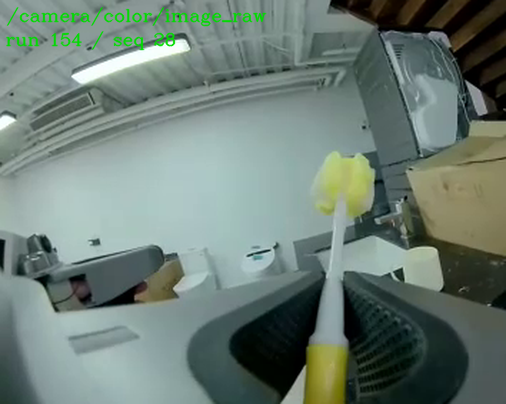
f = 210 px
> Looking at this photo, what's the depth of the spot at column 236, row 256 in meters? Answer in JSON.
{"result_m": 2.9}
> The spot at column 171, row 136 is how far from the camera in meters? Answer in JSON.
{"result_m": 3.1}
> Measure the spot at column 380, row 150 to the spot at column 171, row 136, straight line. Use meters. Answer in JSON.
{"result_m": 2.8}
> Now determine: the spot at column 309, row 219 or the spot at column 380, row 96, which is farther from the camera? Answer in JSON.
{"result": "spot at column 309, row 219"}
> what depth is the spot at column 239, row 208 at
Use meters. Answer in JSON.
{"result_m": 2.9}
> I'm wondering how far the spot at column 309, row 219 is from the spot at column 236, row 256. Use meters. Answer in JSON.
{"result_m": 1.1}
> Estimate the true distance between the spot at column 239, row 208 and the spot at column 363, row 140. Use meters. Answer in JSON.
{"result_m": 2.0}
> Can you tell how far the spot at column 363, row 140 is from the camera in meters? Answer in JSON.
{"result_m": 2.7}
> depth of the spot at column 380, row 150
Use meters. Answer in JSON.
{"result_m": 1.3}
